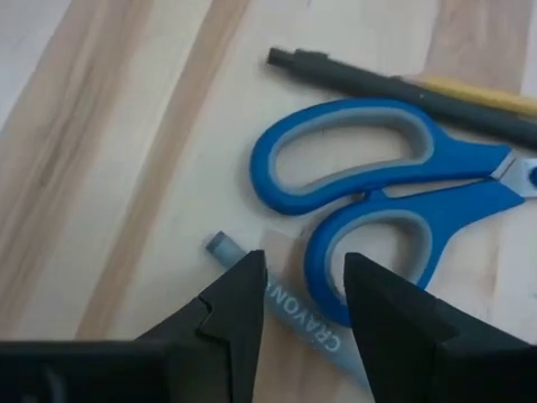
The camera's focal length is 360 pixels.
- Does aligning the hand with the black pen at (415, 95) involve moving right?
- Yes
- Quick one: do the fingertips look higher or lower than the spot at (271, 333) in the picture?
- Higher
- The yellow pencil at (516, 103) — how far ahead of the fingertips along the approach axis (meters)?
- 0.054 m
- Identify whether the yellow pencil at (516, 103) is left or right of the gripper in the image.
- Right
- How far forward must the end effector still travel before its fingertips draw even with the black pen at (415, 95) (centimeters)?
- 4.2 cm
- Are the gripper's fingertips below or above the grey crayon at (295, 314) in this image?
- Above
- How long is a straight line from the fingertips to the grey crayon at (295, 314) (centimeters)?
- 1.4 cm
